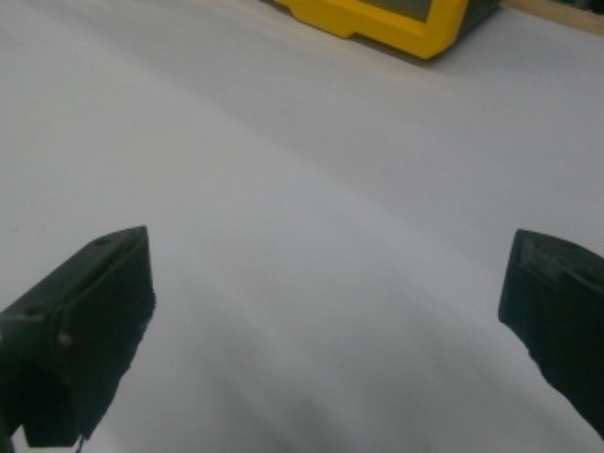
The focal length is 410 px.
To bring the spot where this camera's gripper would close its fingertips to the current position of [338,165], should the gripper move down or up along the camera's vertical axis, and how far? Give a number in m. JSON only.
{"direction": "up", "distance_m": 0.040}

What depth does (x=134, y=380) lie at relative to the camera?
0.485 ft

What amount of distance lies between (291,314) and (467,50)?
10.19 inches

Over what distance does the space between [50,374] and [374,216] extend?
0.538ft

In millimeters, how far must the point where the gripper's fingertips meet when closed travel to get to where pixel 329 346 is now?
63

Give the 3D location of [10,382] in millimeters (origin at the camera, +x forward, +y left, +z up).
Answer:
(60, 44, -24)

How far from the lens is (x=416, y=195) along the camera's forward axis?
0.214m

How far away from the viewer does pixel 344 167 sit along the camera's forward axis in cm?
22.5

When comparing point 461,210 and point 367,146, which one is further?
point 367,146

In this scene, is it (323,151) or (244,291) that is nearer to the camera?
(244,291)

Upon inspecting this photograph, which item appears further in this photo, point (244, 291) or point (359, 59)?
point (359, 59)

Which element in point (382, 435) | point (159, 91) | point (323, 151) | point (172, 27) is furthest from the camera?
point (172, 27)

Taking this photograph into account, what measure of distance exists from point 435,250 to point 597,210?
9.2 centimetres

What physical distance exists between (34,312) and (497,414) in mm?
149

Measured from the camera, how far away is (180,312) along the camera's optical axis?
166 mm

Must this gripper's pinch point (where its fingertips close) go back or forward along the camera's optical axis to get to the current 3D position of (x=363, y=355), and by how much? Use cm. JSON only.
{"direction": "forward", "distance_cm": 4.6}

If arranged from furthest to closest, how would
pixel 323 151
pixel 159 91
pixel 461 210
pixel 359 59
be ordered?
pixel 359 59 > pixel 159 91 > pixel 323 151 > pixel 461 210

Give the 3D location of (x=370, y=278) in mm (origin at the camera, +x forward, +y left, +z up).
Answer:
(181, -30, -23)

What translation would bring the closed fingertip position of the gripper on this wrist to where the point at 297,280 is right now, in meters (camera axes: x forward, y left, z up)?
(0.066, 0.006, -0.017)

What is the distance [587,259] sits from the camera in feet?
0.252

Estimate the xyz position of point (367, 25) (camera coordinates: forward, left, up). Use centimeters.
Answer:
(29.7, -4.7, 14.5)

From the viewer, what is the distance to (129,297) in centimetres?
7.7

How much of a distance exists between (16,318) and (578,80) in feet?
1.153

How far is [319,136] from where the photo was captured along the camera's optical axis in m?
0.241

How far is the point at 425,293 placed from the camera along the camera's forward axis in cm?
17.7

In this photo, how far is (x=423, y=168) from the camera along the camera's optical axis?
22.7 cm

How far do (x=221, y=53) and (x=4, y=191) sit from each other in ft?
0.567
